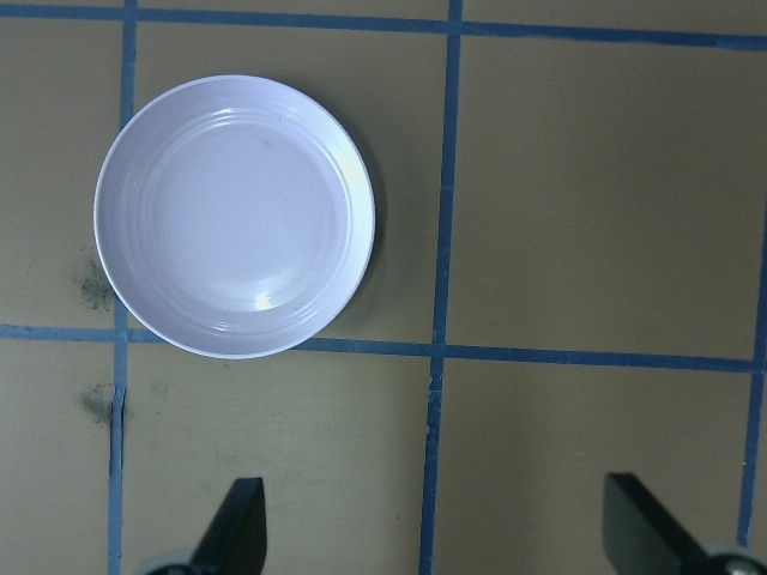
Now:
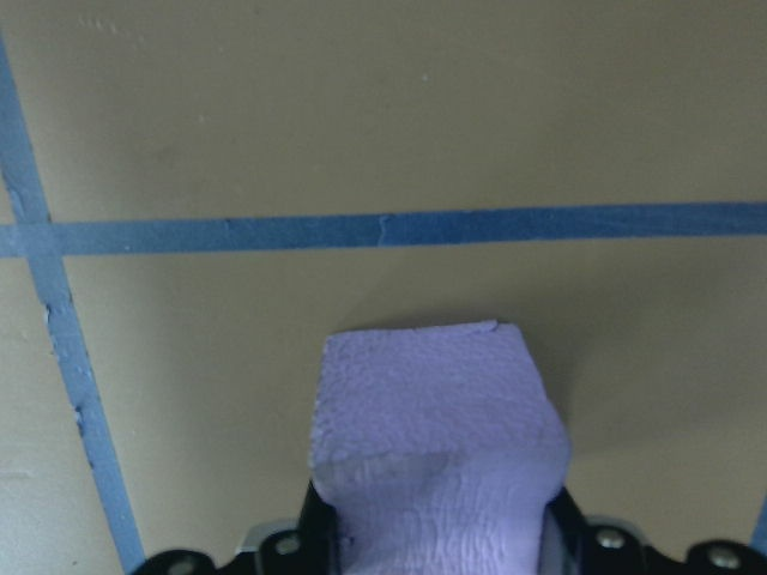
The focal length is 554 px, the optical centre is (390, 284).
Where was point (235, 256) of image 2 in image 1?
[510, 363]
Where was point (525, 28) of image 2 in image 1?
[623, 291]
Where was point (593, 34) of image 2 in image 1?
[646, 294]
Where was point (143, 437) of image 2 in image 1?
[452, 445]
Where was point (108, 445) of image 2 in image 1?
[435, 448]
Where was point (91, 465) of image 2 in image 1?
[424, 458]
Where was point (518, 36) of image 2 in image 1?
[620, 293]
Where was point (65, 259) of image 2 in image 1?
[444, 359]
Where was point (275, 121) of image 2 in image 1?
[534, 314]
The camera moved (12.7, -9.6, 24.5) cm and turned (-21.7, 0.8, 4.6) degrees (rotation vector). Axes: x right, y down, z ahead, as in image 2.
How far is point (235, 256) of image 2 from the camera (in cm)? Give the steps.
In image 1: (510, 363)
Lens distortion: small
Corrected for the turn = (510, 363) rotated by (21.7, -0.8, -4.6) degrees = (502, 140)
Shift in x = 502 - 235 = 267 px
Pixels from centre = 502 - 390 = 112 px
Depth = (focal length * move right - pixels from centre * move ahead) / shift = (554 * 12.7 - 112 * 24.5) / 267 = (7035.8 - 2744) / 267 = 4291.8 / 267 = 16.1 cm
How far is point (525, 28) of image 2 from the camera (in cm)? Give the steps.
In image 1: (623, 291)
Lens distortion: small
Corrected for the turn = (623, 291) rotated by (21.7, -0.8, -4.6) degrees = (622, 52)
Shift in x = 622 - 525 = 97 px
Pixels from centre = 622 - 390 = 232 px
Depth = (focal length * move right - pixels from centre * move ahead) / shift = (554 * 12.7 - 232 * 24.5) / 97 = (7035.8 - 5684) / 97 = 1351.8 / 97 = 13.9 cm
